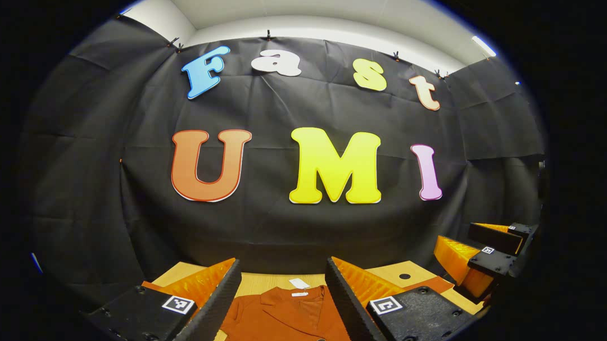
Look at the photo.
pixel of the white tag = x=299, y=283
the wooden table at x=267, y=283 depth (from camera) (centimeters) = 52.7
